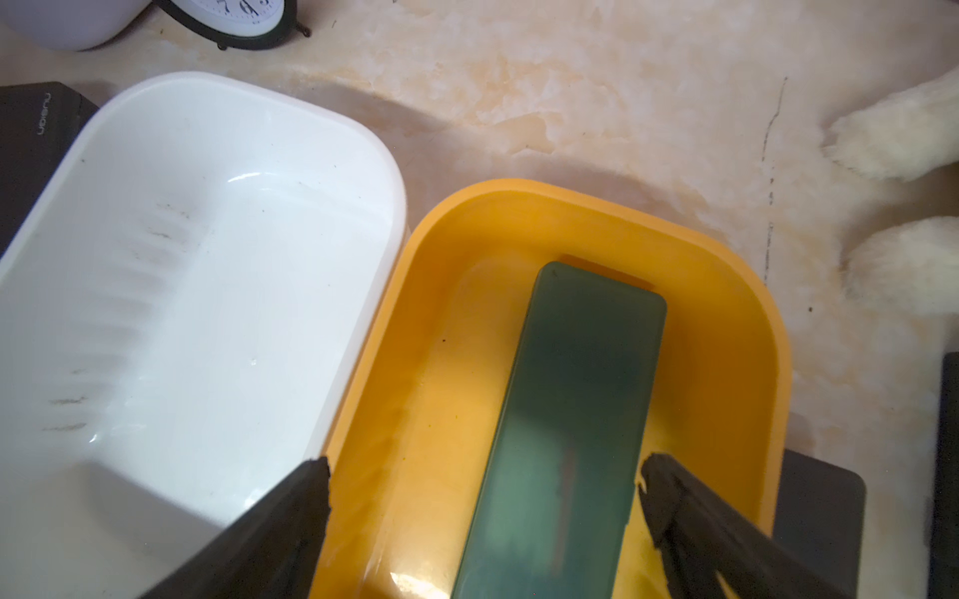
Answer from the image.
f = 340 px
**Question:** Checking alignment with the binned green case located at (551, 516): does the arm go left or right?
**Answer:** Right.

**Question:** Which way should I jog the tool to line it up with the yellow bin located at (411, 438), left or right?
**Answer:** Left.

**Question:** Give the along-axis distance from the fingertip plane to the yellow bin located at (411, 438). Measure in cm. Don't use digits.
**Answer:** Seven centimetres.

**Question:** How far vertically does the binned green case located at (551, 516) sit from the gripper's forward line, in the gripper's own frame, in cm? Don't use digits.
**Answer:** Down seven centimetres.

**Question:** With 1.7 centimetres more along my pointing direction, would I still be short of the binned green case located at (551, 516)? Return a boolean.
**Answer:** True

